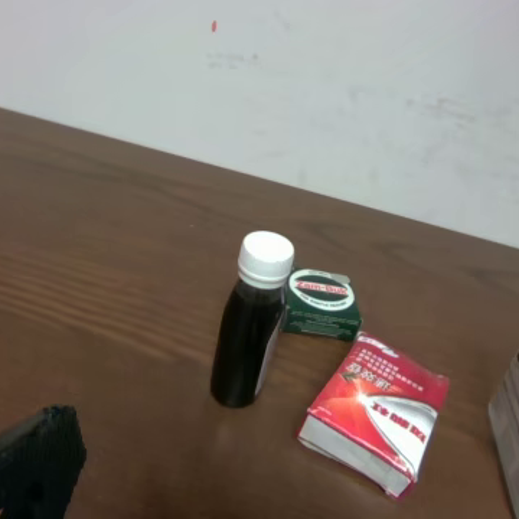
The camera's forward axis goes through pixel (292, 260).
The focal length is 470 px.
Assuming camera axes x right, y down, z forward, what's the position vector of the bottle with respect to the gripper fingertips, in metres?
(-0.024, 0.004, 0.171)

